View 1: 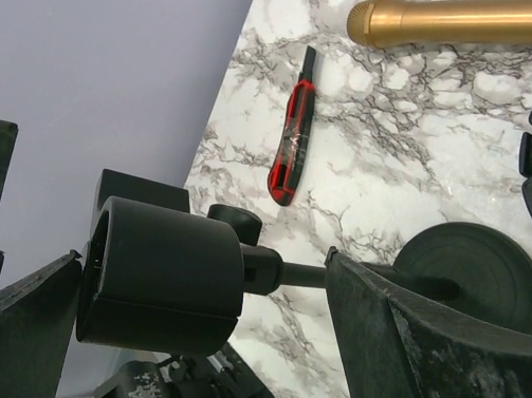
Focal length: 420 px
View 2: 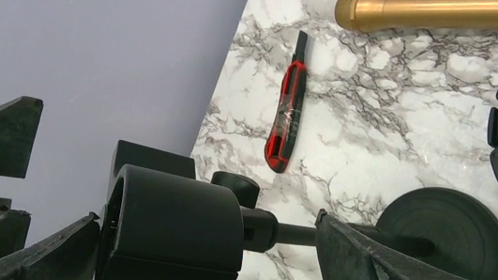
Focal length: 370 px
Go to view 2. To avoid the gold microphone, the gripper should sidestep left.
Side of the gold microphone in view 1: right.
